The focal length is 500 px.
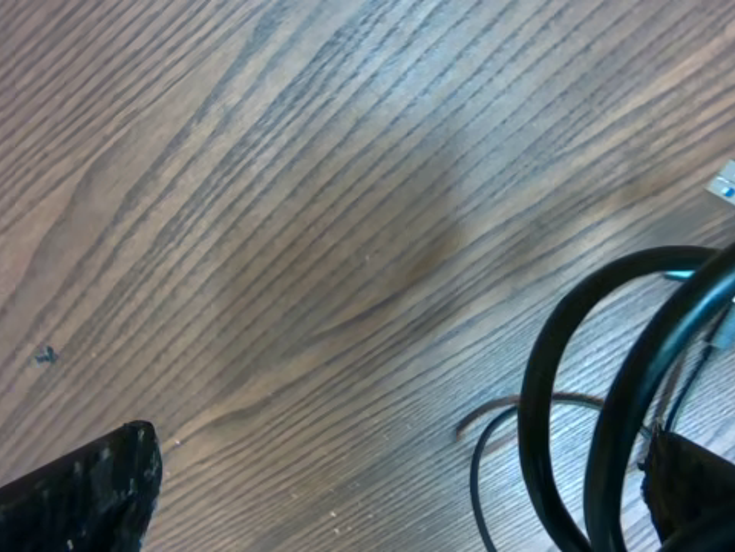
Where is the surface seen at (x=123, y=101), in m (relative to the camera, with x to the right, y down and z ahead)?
(-0.103, -0.074, 0.220)

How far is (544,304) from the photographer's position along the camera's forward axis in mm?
228

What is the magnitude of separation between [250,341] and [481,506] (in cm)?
14.7

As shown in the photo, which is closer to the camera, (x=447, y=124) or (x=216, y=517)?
(x=447, y=124)

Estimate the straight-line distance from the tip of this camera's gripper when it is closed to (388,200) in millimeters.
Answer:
144

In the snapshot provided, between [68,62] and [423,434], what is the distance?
9.07 inches

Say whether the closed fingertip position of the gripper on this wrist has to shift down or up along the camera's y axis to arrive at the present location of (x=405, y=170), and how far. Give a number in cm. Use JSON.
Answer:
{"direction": "up", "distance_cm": 8.0}

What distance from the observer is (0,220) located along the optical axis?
0.237 meters

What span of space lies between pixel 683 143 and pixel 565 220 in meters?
0.060

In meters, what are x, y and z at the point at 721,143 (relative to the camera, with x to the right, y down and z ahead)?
(0.155, -0.058, 0.204)

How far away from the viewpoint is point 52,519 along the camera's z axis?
71mm

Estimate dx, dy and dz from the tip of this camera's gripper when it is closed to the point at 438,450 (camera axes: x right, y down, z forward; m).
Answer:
(0.029, 0.055, 0.156)

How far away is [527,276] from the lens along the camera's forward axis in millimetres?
225

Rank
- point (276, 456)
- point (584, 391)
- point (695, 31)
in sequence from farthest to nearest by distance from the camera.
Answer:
point (276, 456) → point (584, 391) → point (695, 31)

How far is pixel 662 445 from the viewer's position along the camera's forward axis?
3.40 inches

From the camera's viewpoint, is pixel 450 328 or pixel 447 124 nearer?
pixel 447 124

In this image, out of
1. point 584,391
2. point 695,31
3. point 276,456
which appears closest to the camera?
point 695,31

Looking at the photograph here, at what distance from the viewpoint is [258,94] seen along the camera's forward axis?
0.705 ft

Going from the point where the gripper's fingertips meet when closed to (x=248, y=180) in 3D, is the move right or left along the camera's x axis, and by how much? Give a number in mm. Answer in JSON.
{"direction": "left", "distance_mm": 59}

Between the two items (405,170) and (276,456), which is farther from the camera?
(276,456)

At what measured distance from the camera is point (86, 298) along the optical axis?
24.4 centimetres

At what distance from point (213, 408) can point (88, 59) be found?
16.6 cm

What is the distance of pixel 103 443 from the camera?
0.085 metres

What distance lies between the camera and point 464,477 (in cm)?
25.4

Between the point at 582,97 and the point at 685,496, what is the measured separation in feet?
0.570

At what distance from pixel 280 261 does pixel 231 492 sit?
12.8 centimetres

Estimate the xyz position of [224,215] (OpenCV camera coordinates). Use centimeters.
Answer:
(-6.3, -2.7, 22.9)
